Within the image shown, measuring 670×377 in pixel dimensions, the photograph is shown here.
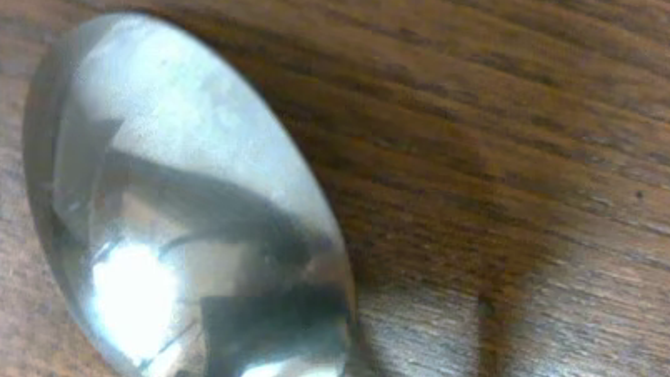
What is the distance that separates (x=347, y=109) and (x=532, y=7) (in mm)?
30

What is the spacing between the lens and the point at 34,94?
8.3cm

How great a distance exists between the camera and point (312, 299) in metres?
0.081

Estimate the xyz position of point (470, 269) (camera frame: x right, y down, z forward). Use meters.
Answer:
(0.022, 0.013, 0.086)

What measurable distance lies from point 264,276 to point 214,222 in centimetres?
1.1

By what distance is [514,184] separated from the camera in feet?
0.270

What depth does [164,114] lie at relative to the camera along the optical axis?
77 millimetres

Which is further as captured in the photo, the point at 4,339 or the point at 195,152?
the point at 4,339

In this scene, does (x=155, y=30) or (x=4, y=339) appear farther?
(x=4, y=339)

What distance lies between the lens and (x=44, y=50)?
85mm

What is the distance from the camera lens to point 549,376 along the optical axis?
3.50 inches

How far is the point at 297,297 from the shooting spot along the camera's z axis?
0.080 m

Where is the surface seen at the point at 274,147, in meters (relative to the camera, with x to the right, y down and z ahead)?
(-0.008, -0.006, 0.077)

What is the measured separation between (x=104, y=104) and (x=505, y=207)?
0.199 ft

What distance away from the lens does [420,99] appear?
0.081 metres

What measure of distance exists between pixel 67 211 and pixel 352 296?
1.74 inches

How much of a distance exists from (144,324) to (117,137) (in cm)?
2.8

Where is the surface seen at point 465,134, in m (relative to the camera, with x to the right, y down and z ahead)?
(0.020, -0.008, 0.081)

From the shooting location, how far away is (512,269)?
0.280 ft

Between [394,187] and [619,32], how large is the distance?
0.039m
